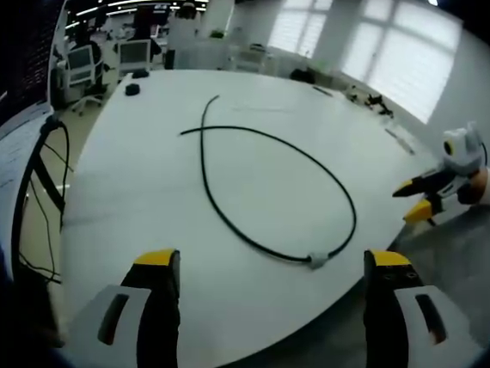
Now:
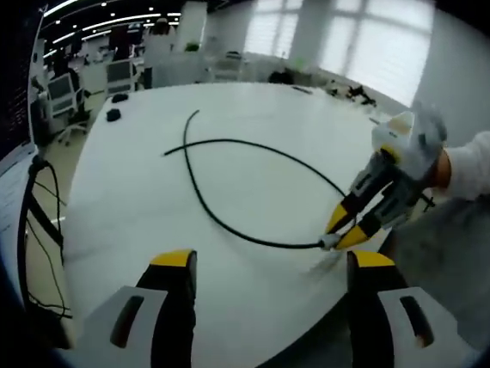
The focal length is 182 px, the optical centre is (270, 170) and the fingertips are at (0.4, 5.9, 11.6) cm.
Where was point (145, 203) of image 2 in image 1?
[152, 180]
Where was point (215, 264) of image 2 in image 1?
[210, 252]
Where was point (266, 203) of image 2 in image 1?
[275, 197]
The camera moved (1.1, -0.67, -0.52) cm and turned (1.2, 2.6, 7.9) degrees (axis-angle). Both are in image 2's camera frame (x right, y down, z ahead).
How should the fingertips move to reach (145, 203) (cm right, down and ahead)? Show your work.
In image 1: (152, 180)
Lens distortion: too large to triangulate
Estimated depth ≈ 26.3 cm
Right of the camera ≈ -22.0 cm
Down from the camera ≈ 5.8 cm
Offset = (right, down, depth) - fingertips = (-22.0, 5.8, 26.3) - (0.4, 5.9, 11.6) = (-22.4, -0.1, 14.7) cm
Between the fingers? no
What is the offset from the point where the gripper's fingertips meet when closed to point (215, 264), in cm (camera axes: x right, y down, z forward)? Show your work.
In image 1: (210, 252)
Lens distortion: too large to triangulate
Estimated depth ≈ 21.7 cm
Right of the camera ≈ -7.5 cm
Down from the camera ≈ 12.8 cm
Offset = (right, down, depth) - fingertips = (-7.5, 12.8, 21.7) - (0.4, 5.9, 11.6) = (-7.9, 6.9, 10.1) cm
Between the fingers? no
